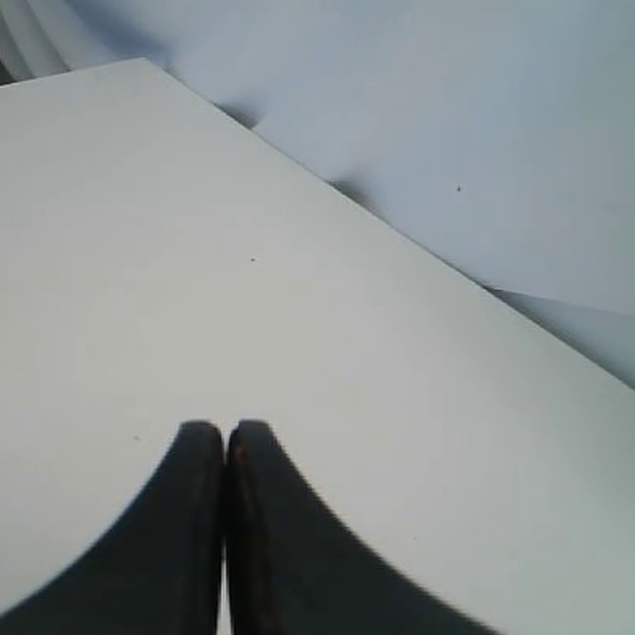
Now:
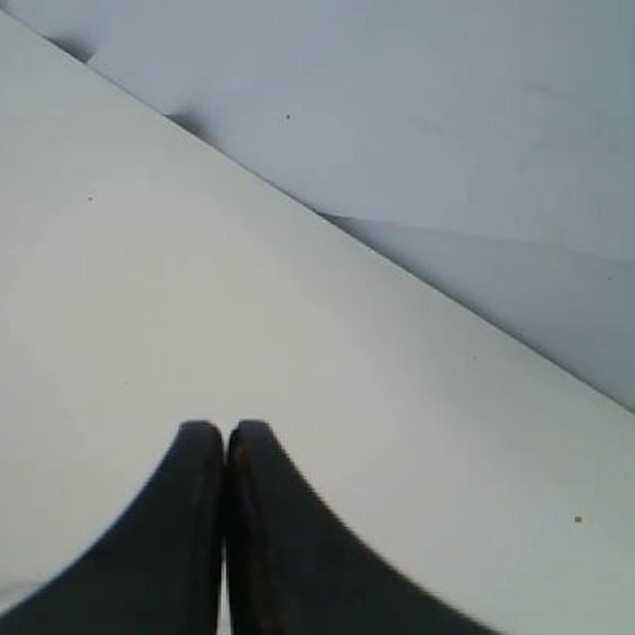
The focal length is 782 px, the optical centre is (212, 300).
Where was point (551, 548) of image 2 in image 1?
out of view
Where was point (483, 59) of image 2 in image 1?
out of view
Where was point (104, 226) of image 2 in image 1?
[264, 287]
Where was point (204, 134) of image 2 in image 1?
[367, 202]
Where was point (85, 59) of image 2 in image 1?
[250, 125]
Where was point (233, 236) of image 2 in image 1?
[392, 304]
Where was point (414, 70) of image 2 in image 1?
[600, 150]
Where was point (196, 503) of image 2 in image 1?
on the gripper
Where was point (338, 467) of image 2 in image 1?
[502, 555]
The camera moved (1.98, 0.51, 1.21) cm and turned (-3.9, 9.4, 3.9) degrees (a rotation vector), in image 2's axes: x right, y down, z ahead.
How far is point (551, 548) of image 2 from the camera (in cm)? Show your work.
Match in image 1: out of view, so can't triangulate
Estimated depth ≈ 37.4 cm
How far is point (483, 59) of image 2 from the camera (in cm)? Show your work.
Match in image 1: out of view, so can't triangulate
Estimated depth ≈ 42.1 cm
